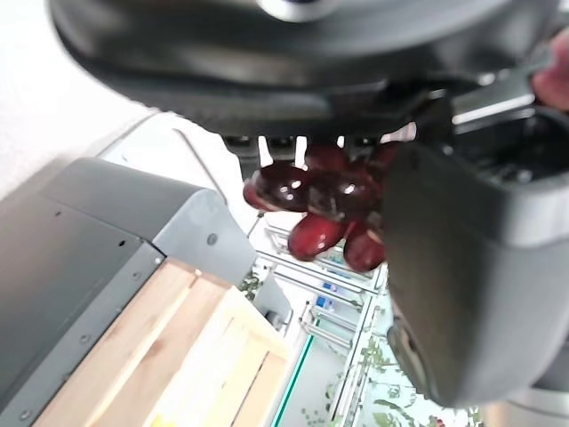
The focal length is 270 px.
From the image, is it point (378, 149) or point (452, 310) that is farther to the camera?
point (378, 149)

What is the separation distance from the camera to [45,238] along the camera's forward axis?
43.9 cm

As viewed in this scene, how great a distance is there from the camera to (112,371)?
329mm

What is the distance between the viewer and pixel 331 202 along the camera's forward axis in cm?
8.7

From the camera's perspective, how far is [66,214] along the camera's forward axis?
46.6cm

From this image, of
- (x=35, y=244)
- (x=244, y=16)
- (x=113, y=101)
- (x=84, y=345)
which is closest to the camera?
(x=244, y=16)

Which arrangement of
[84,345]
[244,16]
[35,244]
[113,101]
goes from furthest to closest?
[113,101]
[35,244]
[84,345]
[244,16]

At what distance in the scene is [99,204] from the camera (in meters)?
0.466

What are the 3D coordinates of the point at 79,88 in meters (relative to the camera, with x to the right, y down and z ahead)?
(-0.472, -0.290, 0.582)

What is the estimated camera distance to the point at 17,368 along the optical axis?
0.308 metres

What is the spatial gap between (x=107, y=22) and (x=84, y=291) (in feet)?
1.373

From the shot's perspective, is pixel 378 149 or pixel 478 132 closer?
pixel 478 132

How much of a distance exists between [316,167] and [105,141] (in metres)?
0.754

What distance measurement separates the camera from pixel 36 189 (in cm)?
55.8

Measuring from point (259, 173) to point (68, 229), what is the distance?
0.500 m

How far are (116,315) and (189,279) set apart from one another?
105 millimetres

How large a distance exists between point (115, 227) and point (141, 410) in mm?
262

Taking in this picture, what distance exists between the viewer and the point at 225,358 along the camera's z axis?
63.3 centimetres

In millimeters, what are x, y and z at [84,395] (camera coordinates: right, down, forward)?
(-252, 203, 317)

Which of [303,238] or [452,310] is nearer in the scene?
[452,310]

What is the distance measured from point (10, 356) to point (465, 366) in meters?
0.484

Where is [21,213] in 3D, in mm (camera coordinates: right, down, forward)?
(-513, -17, 498)

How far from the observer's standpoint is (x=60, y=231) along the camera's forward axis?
44.2 centimetres
